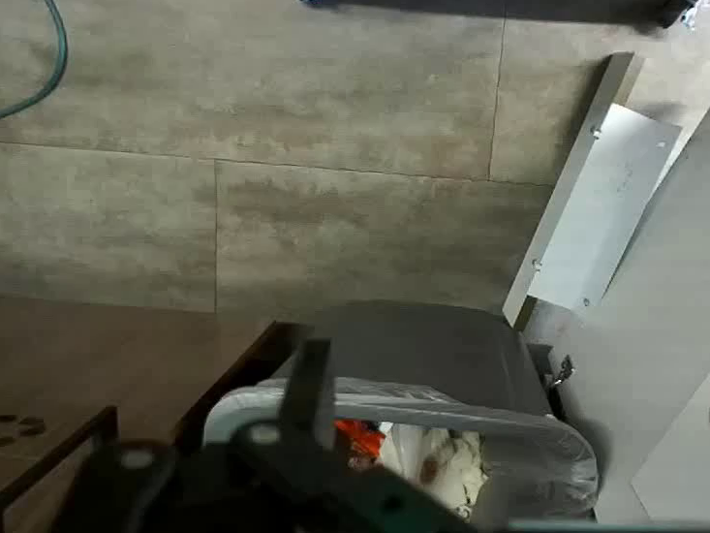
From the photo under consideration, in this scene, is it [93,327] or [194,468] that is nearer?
[194,468]

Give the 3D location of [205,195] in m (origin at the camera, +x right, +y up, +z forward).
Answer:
(-0.250, 0.119, 1.217)

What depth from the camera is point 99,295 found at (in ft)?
4.267

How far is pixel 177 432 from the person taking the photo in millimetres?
832

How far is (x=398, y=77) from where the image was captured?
43.78 inches

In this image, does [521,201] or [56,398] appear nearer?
[56,398]

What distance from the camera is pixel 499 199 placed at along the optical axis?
1.132m

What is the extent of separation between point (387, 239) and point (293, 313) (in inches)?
8.43

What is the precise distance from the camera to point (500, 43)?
1.073 m

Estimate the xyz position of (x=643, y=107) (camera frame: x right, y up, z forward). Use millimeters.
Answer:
(433, 239, 1059)

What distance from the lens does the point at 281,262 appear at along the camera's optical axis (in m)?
1.224

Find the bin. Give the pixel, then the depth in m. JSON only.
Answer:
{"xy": [433, 352], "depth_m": 0.953}

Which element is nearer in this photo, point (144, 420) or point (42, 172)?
point (144, 420)

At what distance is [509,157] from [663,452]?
0.617 m

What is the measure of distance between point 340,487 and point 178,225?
3.894ft

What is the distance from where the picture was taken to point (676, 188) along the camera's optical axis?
92.2 cm

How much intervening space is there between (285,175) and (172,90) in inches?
8.85

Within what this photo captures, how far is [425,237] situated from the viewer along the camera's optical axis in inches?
46.02
